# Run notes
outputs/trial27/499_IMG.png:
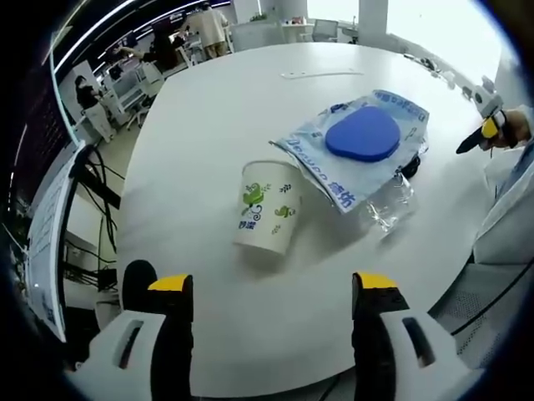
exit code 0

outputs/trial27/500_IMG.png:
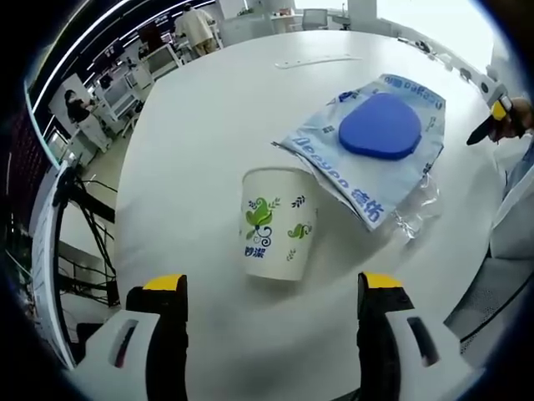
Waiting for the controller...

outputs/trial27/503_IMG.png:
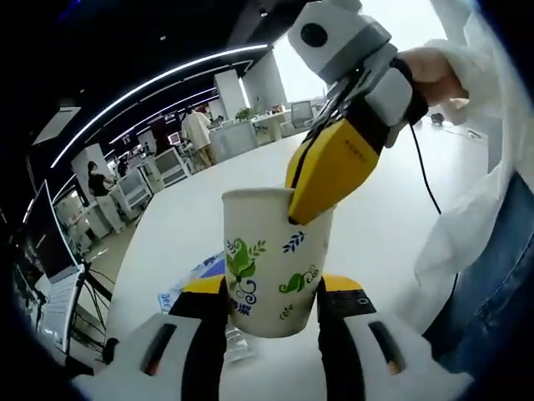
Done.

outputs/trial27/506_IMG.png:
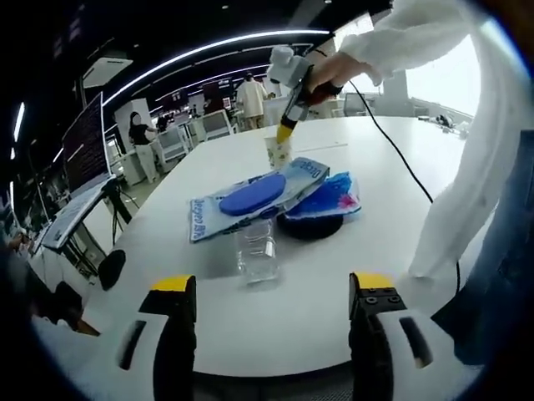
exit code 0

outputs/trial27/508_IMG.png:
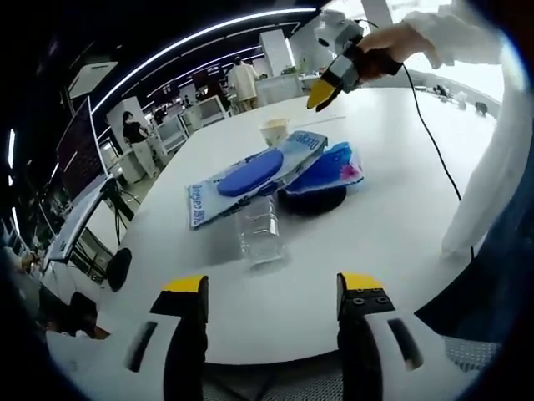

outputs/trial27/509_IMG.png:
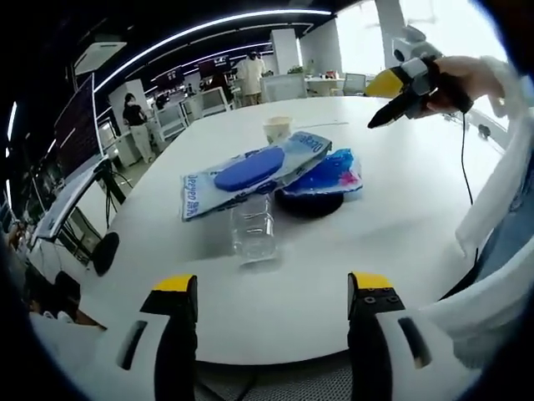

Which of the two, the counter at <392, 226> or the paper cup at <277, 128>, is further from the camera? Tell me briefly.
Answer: It would be the paper cup.
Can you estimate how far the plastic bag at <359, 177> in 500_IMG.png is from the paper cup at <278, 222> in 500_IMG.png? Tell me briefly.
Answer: My estimate is 0.069 m.
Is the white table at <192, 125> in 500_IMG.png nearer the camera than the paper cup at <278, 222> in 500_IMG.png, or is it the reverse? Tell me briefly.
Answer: The paper cup, it seems.
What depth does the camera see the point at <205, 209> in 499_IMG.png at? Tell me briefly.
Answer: 0.226 m.
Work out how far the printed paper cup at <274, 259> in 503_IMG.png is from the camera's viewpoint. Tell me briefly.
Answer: Somewhere near 0.080 m.
